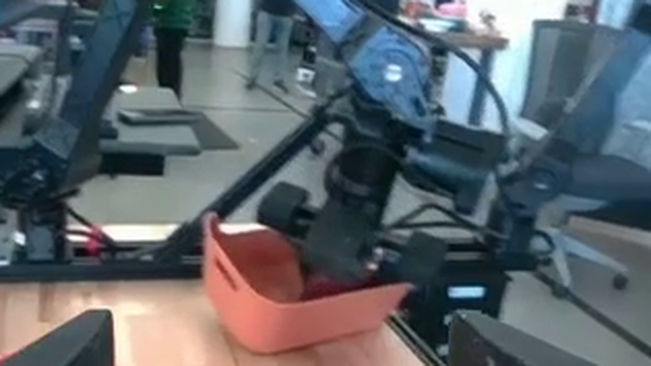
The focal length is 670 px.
[request] the camera and pixel (468, 96) less than 10 ft apart? Answer yes or no.
[reply] No.
[request] In the actual world, pixel (606, 360) is how far from pixel (445, 151)?
[reply] ~7.5 ft
[request] Where along the depth axis is pixel (641, 118), counting from the camera?
[reply] Maybe 12.0 ft.
[request] For this image, determine the depth of pixel (89, 151).
[reply] 2.3 ft or so.
[request] Which one is closer to the lens, pixel (606, 360) or pixel (445, 151), in this image?
[reply] Pixel (445, 151), by the look of it.
[request] does pixel (511, 44) sit closer to the lens than pixel (397, 348) does
Answer yes or no.
[reply] No.
[request] Using depth, how far is pixel (641, 118) from pixel (468, 96)?
[reply] Estimated: 3.0 ft.
